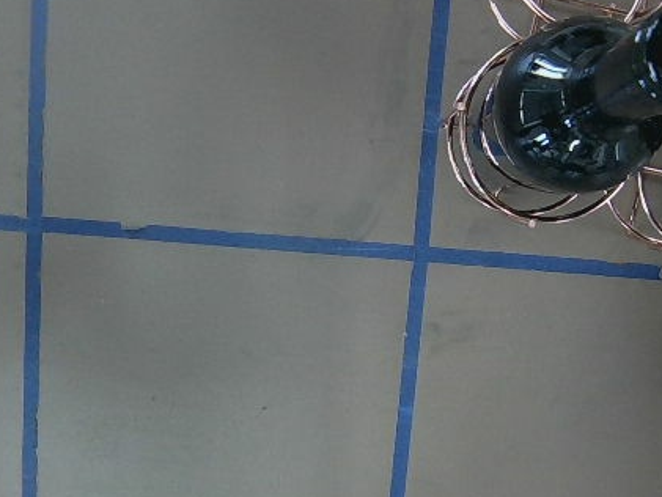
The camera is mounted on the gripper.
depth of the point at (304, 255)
0.465 m.
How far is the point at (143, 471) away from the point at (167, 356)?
0.081 m.
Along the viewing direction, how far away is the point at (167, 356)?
0.479 m.
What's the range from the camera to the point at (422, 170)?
0.453 m.
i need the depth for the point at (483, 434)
0.469 m.
